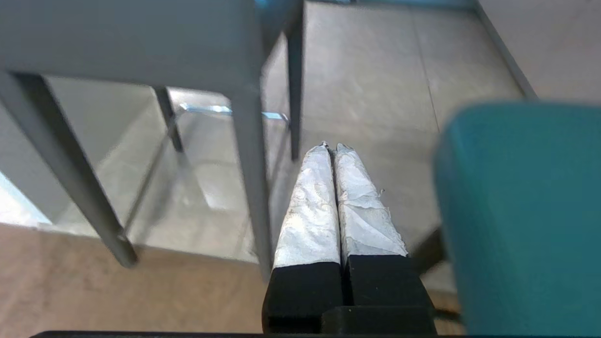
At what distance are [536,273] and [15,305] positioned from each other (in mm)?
1001

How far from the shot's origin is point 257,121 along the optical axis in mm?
437

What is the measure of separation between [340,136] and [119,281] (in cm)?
82.8

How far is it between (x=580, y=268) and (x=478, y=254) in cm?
5.1

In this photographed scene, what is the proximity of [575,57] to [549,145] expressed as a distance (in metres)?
1.117

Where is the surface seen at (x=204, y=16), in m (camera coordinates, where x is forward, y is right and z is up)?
(0.331, -0.100, 0.160)

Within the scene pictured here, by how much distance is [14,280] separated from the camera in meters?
0.764

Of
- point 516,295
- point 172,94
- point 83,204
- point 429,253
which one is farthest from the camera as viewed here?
point 172,94

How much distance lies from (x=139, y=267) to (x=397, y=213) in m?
0.735

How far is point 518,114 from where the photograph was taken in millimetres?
280

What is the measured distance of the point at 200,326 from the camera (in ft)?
2.376

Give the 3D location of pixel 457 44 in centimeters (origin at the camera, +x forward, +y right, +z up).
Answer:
(167.8, 83.7, 66.5)

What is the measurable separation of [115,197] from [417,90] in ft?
4.095

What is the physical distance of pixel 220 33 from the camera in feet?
1.129

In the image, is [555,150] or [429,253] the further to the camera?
[429,253]

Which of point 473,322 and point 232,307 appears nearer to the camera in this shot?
point 473,322

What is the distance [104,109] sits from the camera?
100.8cm

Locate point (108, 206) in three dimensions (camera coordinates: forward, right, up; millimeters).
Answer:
(655, -401, -78)

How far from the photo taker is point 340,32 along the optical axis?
173.9 cm

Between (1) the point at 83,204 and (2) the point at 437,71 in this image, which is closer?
(1) the point at 83,204

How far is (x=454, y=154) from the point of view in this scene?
0.272 m

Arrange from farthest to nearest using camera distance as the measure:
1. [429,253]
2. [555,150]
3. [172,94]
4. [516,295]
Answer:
1. [172,94]
2. [429,253]
3. [555,150]
4. [516,295]

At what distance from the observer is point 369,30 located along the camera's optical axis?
1755 millimetres
